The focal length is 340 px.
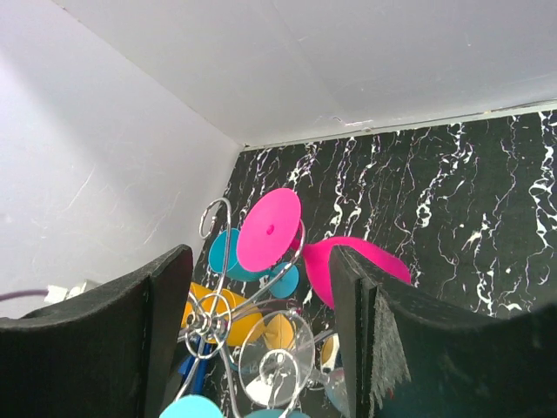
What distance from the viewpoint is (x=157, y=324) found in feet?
0.339

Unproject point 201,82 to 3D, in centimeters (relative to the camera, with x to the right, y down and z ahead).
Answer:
(-18.0, -30.1, 79.1)

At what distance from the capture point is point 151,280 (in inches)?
3.89

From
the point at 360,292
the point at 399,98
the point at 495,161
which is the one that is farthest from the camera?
the point at 399,98

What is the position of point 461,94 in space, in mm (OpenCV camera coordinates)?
(312, -201, 579)

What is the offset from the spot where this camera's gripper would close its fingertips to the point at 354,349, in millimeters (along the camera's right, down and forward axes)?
(32, 26, -43)

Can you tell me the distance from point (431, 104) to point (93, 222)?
731mm

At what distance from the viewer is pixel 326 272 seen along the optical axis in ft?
1.022

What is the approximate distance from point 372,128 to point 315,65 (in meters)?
0.179

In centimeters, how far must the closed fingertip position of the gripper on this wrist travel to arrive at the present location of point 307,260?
17.6

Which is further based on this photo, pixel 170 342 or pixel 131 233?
pixel 131 233

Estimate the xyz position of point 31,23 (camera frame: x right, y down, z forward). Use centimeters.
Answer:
(-47.6, -36.4, 65.3)

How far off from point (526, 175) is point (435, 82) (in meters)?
0.210

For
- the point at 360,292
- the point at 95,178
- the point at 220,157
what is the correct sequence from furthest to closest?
the point at 220,157 > the point at 95,178 > the point at 360,292

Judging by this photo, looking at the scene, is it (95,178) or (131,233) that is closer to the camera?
(95,178)

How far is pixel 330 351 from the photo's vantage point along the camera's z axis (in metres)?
0.550

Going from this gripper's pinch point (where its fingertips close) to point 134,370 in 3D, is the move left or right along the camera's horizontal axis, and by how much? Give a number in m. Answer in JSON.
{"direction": "left", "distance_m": 0.029}

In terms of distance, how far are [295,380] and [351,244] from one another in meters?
0.163

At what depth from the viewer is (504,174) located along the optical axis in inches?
20.09

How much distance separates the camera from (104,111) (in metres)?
0.752

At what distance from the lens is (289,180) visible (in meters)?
0.812

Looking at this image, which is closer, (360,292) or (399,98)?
(360,292)

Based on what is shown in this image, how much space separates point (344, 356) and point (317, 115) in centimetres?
70.3

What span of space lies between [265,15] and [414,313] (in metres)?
0.615

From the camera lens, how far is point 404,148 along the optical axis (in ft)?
2.119

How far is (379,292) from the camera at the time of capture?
0.089 metres

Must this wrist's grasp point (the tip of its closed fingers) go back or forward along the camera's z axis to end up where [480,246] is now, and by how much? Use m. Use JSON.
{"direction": "forward", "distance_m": 0.339}
